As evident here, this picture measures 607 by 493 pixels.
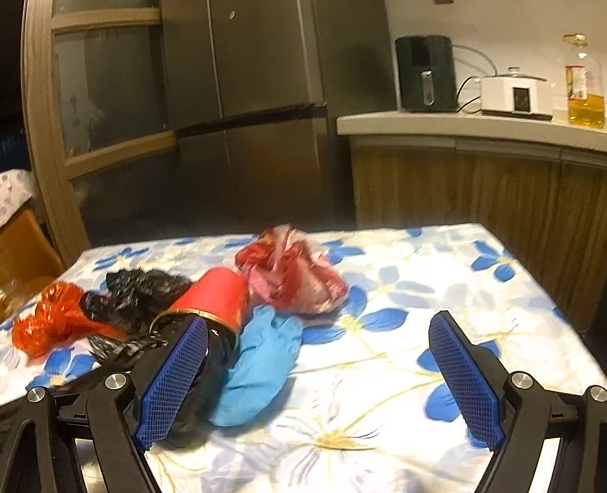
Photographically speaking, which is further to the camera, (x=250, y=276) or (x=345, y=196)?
(x=345, y=196)

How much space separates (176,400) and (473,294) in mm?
311

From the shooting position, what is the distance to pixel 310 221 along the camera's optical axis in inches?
37.29

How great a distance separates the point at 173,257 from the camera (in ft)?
1.492

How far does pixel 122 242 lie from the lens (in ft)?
3.790

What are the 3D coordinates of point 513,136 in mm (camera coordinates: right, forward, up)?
(513, 597, 267)

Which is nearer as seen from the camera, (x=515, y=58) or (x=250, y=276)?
(x=250, y=276)

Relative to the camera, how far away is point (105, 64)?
2.985 feet

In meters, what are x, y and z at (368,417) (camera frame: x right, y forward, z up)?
(0.041, 0.178, -0.112)

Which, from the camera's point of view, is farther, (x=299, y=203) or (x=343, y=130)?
(x=299, y=203)

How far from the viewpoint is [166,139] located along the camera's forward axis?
1.201m

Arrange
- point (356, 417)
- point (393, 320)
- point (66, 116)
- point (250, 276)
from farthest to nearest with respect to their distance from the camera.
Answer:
point (66, 116) > point (250, 276) > point (393, 320) > point (356, 417)

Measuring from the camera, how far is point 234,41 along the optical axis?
0.803 metres

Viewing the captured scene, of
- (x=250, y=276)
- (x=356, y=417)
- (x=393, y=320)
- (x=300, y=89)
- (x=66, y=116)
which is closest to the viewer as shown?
(x=356, y=417)

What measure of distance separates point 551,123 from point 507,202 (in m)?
0.249

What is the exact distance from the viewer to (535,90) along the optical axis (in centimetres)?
67.2

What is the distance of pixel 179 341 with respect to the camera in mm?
94

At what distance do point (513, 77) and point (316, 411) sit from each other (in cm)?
104.3

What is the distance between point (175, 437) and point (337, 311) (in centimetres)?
18.2

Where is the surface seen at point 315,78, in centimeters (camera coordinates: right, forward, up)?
(3.0, 76.1, 45.8)

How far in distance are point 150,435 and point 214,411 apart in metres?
0.132

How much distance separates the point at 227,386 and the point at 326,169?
754 mm

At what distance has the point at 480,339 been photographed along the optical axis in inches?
9.00
